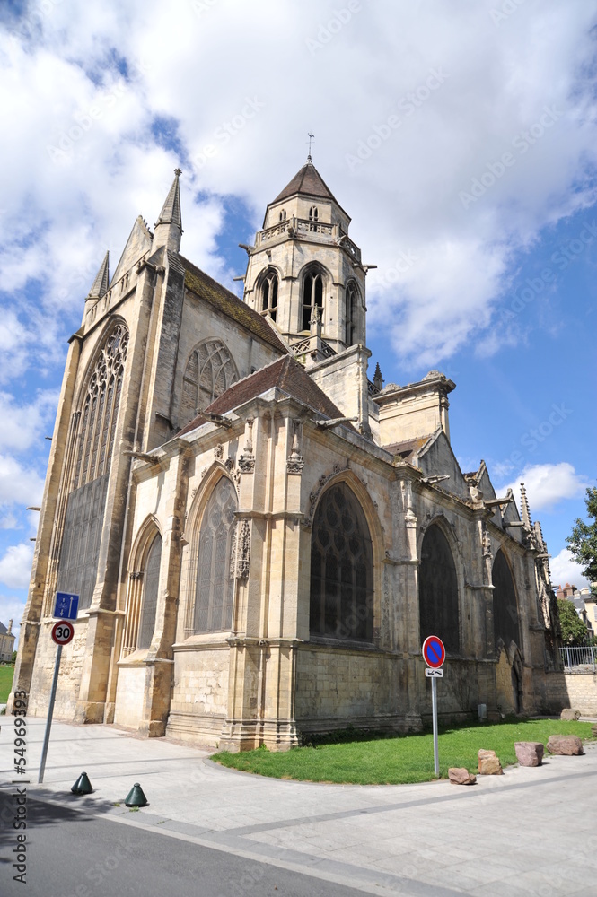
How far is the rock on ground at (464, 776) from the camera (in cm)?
842.2
